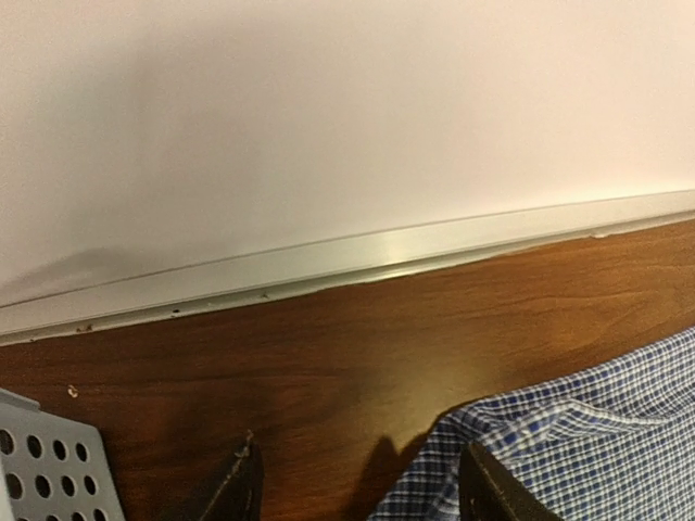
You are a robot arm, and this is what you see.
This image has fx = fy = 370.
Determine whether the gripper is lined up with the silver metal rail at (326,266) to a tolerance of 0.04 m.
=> Yes
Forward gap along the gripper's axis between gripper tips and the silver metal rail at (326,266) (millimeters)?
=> 110 mm
